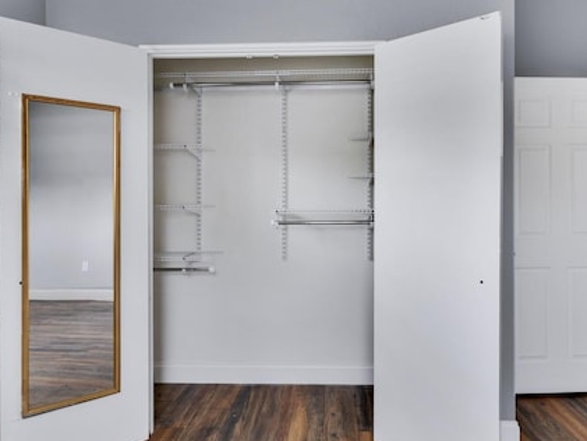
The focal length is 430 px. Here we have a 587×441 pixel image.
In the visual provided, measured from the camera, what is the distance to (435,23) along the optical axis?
7.50 feet

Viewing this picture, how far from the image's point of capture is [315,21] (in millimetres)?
2375

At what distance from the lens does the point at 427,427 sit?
214cm

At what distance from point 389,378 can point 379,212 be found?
34.2 inches

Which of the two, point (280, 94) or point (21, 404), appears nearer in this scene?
point (21, 404)

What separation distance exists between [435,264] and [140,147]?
168 centimetres

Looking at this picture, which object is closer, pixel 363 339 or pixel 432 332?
pixel 432 332

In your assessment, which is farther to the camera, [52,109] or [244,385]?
[244,385]

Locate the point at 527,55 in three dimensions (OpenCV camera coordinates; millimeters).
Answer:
(1707, -1203, 2969)

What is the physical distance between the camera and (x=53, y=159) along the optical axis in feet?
7.06

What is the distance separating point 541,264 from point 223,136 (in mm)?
2439

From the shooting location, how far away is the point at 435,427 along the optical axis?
2.11 meters

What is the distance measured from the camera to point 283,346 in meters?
3.20

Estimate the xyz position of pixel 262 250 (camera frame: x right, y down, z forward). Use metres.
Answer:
(-0.22, 0.22, 3.22)

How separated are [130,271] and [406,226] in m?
1.49

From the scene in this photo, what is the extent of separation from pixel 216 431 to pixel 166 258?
1.27m

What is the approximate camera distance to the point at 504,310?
2314 mm

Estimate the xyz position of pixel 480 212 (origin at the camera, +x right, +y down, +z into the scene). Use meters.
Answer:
(0.86, -0.04, 1.93)

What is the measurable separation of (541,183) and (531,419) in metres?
1.51

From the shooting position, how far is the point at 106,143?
227 cm

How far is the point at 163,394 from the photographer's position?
10.1 feet
